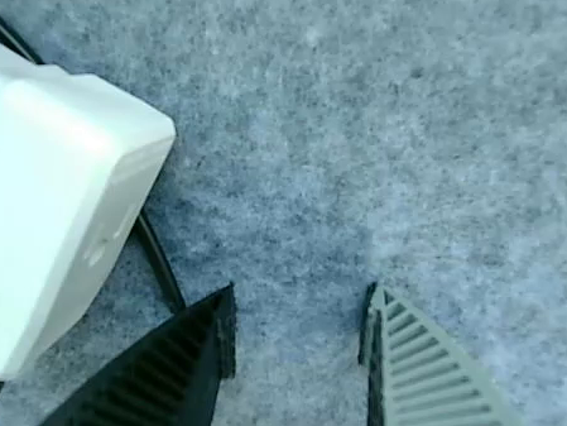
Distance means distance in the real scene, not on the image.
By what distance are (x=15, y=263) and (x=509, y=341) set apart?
106mm

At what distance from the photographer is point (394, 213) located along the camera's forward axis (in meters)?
0.127

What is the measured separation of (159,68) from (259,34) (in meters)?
0.023

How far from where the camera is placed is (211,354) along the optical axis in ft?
0.368

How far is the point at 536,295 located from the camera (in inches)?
5.10

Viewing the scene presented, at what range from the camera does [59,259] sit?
0.311 ft

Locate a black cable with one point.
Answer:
(159, 263)

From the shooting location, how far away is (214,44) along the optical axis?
12.1 centimetres

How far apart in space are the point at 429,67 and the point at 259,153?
0.130ft

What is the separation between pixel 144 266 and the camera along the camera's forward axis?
0.134m

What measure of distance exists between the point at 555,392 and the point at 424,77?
79mm

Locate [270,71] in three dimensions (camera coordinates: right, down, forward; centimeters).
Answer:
(-0.3, -3.0, 12.2)

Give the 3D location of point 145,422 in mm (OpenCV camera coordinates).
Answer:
(-22, 33, 88)

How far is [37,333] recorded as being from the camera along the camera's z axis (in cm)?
10.0

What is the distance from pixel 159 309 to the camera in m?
0.137

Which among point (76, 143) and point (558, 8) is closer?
point (76, 143)

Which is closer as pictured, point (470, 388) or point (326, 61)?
point (470, 388)
